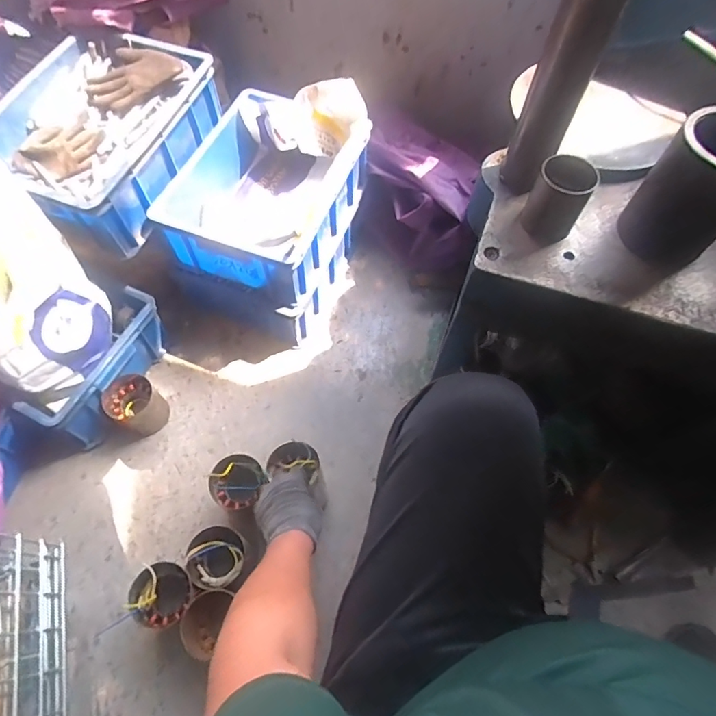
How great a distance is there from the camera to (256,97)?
1033mm

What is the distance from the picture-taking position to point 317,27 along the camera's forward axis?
1199mm

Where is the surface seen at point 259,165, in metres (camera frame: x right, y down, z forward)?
(-0.223, -0.434, 1.091)

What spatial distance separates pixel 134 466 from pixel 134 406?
12.0 centimetres

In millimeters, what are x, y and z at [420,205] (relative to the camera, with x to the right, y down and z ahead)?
(131, -319, 1014)

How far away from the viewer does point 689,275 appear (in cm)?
62.6

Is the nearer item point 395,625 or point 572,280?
point 395,625

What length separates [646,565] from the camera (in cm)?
85.3

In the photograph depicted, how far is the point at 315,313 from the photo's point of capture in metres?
1.089

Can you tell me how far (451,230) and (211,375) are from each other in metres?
0.587

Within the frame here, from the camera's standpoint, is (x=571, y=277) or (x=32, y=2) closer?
(x=571, y=277)

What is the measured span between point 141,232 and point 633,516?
3.398 feet

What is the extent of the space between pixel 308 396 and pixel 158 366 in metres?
0.335

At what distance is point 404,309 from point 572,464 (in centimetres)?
48.0

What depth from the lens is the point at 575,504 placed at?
0.884 metres

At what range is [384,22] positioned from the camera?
1160 millimetres

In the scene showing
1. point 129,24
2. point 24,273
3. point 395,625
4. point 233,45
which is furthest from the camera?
point 233,45

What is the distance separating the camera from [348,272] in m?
1.166

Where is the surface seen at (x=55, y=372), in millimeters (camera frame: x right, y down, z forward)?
(-510, 24, 819)

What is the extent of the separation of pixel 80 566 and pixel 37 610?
0.183 meters

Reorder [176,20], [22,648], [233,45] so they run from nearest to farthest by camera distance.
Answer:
1. [22,648]
2. [176,20]
3. [233,45]

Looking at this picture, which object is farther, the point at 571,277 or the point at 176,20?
the point at 176,20

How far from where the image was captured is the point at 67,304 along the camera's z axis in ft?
2.654
